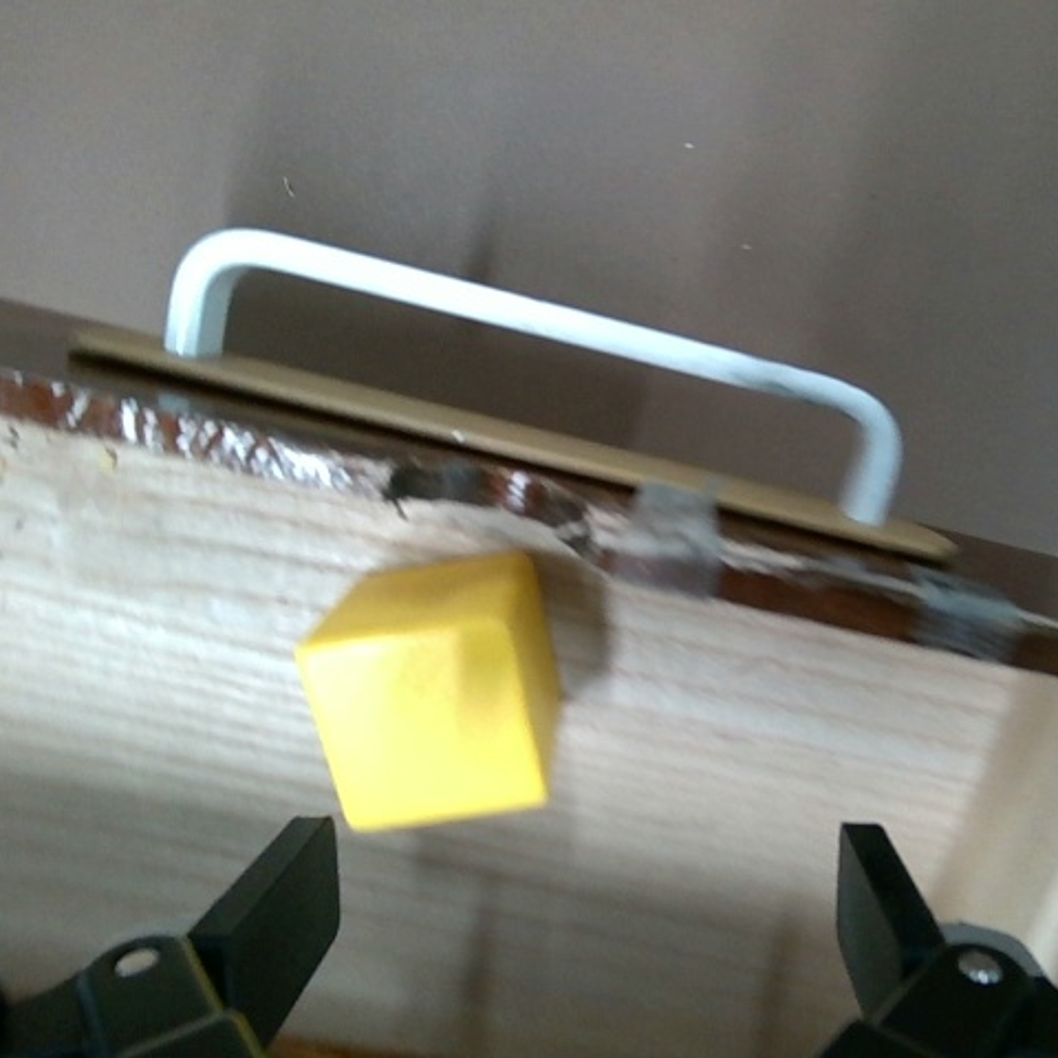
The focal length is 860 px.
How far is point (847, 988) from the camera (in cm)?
28.3
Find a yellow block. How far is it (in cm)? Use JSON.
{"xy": [428, 671], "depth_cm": 19.1}
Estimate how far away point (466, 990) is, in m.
0.28
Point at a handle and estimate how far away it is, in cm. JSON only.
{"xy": [212, 265], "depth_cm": 18.4}
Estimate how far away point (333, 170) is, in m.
0.32
